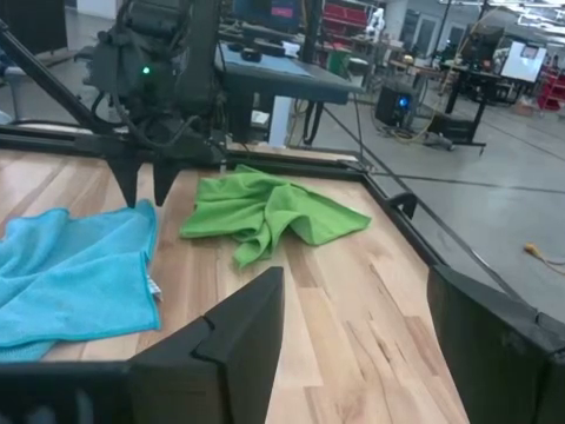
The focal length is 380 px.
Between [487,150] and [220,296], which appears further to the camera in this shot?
[487,150]

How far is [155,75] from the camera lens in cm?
47.3

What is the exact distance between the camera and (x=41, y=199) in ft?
1.913

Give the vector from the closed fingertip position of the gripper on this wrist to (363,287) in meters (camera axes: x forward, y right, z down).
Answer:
(0.401, 0.088, 0.083)

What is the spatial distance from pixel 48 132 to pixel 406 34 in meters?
4.782

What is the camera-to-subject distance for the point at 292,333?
0.416 m

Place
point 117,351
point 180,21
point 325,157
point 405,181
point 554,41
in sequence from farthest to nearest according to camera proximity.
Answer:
point 554,41
point 405,181
point 325,157
point 180,21
point 117,351

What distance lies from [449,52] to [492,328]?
5.294 metres

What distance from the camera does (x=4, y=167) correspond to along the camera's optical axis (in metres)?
0.647

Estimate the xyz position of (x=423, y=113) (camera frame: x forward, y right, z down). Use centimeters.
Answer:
(461.7, 175.4, -122.5)

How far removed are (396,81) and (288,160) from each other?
4.121 metres

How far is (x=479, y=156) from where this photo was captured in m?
4.491

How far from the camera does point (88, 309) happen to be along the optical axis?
0.403 metres

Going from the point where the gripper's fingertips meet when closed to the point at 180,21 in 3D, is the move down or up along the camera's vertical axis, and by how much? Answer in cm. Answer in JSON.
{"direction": "up", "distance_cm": 24.8}

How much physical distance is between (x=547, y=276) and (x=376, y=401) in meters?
2.612

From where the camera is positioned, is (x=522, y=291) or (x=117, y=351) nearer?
(x=117, y=351)

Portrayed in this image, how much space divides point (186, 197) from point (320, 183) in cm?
29.0

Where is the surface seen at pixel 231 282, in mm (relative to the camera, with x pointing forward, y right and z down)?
(480, -62, 86)

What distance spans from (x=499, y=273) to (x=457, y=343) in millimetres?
2605

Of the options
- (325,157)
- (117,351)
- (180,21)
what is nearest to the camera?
(117,351)

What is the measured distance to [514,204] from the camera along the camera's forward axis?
3.338 metres

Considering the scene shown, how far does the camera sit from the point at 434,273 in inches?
3.91

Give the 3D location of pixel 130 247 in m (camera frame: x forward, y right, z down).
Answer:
(0.483, -0.183, 0.044)

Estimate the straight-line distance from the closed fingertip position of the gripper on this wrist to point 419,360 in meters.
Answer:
0.356

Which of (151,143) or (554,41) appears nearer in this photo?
(151,143)

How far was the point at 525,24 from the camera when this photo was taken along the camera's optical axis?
445.0 centimetres

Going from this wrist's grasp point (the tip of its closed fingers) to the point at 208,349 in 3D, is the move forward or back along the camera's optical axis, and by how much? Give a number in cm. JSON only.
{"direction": "back", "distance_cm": 4.5}
